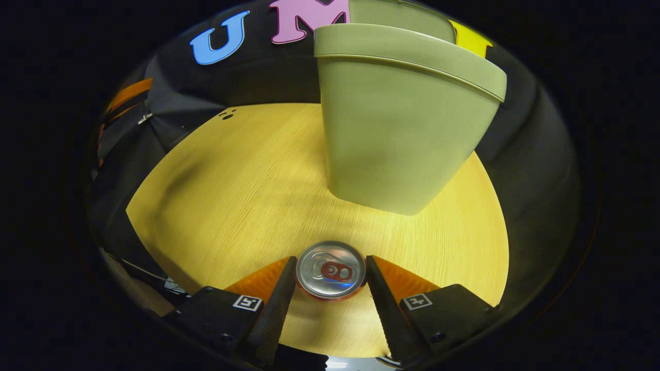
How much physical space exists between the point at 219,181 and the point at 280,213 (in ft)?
0.613

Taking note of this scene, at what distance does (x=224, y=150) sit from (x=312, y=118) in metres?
0.294

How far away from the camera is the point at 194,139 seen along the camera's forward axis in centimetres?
46.2

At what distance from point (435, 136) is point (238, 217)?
311 mm

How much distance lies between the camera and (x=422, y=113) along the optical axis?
11.6 cm

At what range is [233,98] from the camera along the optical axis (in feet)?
1.874

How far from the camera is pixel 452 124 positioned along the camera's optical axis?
11.0cm

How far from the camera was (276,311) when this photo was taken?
66mm

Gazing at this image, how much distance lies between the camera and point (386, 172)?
0.196 m

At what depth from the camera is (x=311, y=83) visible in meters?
0.463

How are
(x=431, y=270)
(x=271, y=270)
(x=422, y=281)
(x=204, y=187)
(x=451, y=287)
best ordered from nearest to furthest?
1. (x=451, y=287)
2. (x=422, y=281)
3. (x=271, y=270)
4. (x=431, y=270)
5. (x=204, y=187)

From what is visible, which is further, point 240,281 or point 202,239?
point 202,239

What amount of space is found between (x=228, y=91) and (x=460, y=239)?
3.217 feet

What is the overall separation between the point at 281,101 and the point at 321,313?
30.49 inches

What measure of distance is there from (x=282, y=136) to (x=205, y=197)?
0.265m

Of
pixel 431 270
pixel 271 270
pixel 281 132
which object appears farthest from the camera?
pixel 281 132

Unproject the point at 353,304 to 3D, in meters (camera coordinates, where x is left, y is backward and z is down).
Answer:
(-0.030, -0.163, 0.164)

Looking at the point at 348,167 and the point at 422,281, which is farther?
the point at 348,167

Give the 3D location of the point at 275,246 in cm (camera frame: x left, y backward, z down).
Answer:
(8.1, -22.4, 9.2)

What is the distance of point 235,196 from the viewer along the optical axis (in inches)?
11.18

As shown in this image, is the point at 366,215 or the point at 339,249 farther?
the point at 366,215

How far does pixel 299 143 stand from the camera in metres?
0.388

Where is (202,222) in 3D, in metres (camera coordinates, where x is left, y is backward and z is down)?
(0.244, -0.242, 0.068)
